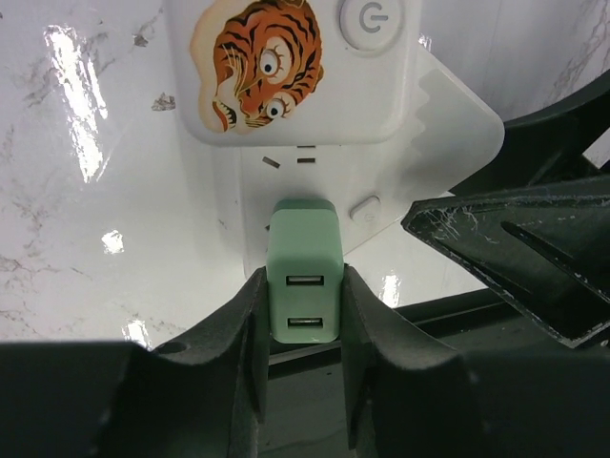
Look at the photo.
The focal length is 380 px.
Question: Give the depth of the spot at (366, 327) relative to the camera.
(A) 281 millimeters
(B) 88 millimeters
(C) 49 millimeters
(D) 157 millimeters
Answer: B

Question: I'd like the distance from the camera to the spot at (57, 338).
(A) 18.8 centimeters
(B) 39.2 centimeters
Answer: A

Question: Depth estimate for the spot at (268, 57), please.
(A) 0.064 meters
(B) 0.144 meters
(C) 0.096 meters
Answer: C

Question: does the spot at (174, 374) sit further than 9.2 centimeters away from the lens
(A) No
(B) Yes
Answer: A

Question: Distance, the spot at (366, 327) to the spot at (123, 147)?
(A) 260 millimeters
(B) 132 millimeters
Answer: B

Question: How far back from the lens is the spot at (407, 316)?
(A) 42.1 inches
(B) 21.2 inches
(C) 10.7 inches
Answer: C

